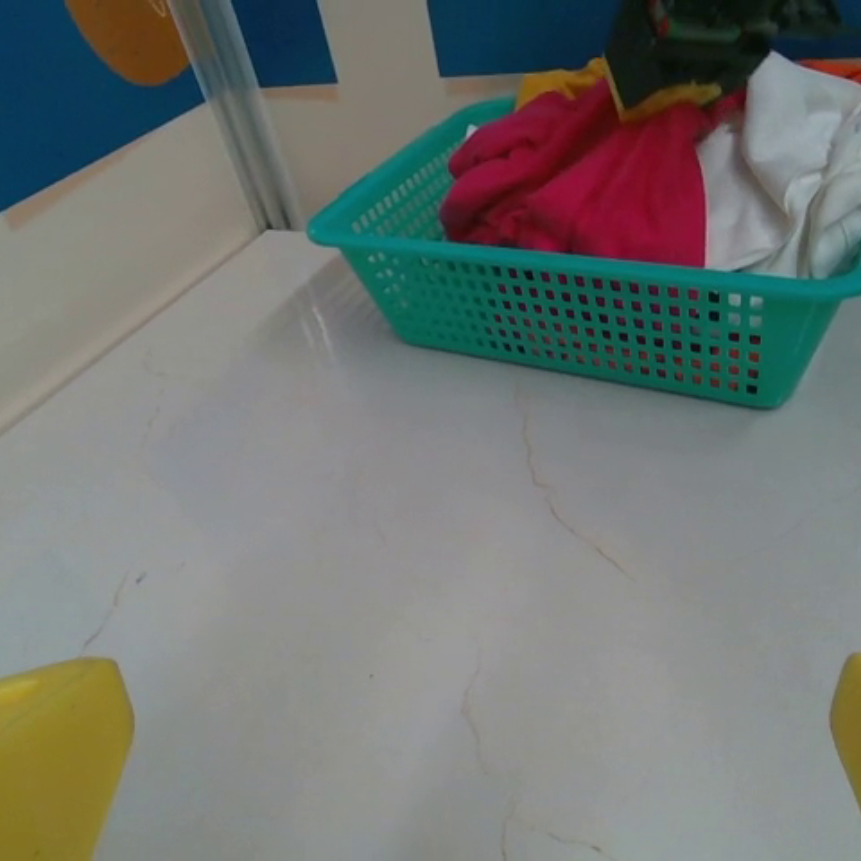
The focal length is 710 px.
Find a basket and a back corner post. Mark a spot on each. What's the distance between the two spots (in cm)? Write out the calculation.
Basket: at (610, 323), depth: about 41.2 cm
Back corner post: at (234, 108), depth: about 71.3 cm
Difference across the image: about 41.6 cm
Depth difference = 71.3 - 41.2 = 30.1 cm
Distance = sqrt(difference across the image^2 + depth difference^2) = sqrt(41.6^2 + 30.1^2) = 51.3 cm
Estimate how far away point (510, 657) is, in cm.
32.4
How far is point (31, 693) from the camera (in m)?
0.080
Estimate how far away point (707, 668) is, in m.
0.304
